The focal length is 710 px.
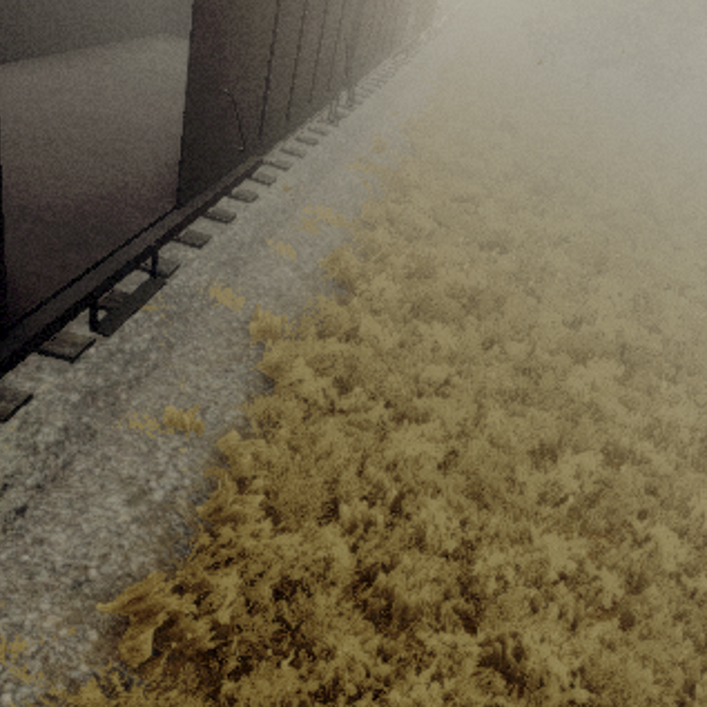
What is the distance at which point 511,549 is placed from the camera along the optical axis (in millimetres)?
6141

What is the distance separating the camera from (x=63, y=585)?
16.6 ft

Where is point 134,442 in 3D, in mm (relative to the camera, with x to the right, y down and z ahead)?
(-1824, 790, 6464)

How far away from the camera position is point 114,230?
6.64 m

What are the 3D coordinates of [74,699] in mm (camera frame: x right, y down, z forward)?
(-1553, 1981, 4230)

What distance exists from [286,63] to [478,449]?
5.87 metres

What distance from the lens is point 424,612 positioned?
5737 millimetres

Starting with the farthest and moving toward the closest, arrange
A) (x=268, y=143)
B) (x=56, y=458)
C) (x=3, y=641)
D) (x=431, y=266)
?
(x=431, y=266), (x=268, y=143), (x=56, y=458), (x=3, y=641)

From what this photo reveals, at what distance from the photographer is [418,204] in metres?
14.2

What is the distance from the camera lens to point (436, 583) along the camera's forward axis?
586 centimetres

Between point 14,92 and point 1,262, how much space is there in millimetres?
5465

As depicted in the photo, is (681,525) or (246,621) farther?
(681,525)

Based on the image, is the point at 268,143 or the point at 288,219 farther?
the point at 288,219

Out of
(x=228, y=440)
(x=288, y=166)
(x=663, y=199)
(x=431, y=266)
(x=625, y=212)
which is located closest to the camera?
(x=228, y=440)

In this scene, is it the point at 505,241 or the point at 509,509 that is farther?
the point at 505,241

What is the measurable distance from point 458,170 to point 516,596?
13.3 metres

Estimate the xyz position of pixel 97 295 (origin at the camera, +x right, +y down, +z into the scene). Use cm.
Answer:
(-185, -41, 570)

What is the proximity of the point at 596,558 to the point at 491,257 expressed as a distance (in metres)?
7.32

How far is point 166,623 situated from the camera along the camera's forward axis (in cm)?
504

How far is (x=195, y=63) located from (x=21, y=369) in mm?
3092

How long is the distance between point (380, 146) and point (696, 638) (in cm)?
1291

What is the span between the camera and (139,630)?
194 inches

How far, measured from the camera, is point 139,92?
10531 millimetres
